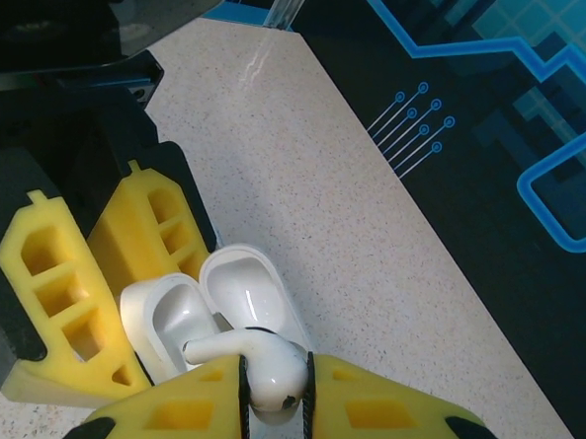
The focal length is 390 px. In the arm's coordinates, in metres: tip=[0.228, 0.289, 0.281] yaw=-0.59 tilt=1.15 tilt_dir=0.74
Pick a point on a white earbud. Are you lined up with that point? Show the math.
White earbud: at (268, 369)
Going straight down, the gripper lands at: (277, 376)
Error right in the image: about -0.008 m
Error up in the image: about -0.002 m
Image right, in the arm's axes = (cos(yaw), sin(yaw)) = (cos(-0.59), sin(-0.59)) = (0.831, -0.556)
Image up, in the arm's axes = (-sin(yaw), cos(yaw)) = (0.556, 0.831)
Move = error right * image right + error up * image up = -0.008 * (0.831, -0.556) + (-0.002) * (0.556, 0.831) = (-0.008, 0.003) m
Target = tip + move = (0.228, 0.289) + (-0.008, 0.003) = (0.220, 0.292) m
Distance to move = sqrt((-0.008)^2 + 0.003^2) = 0.009 m
Lined up (within 0.02 m)? 0.009 < 0.02, so yes
